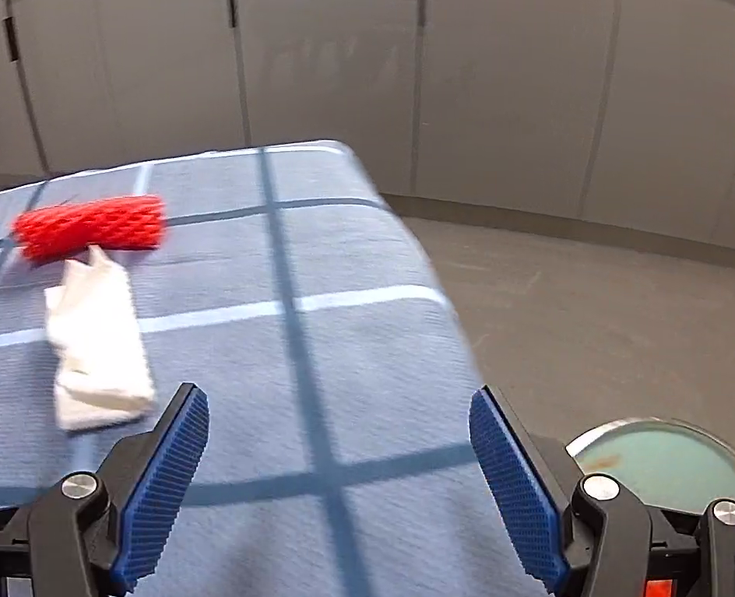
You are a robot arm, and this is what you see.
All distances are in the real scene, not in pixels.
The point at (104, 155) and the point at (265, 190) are 1.21m apart.
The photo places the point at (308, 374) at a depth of 0.22m.
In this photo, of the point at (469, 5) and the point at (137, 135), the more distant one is the point at (137, 135).
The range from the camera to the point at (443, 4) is 0.85m.
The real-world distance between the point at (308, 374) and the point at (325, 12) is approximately 0.95m.
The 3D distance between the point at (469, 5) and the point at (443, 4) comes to 0.06m.
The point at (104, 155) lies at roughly 1.26m from the camera.
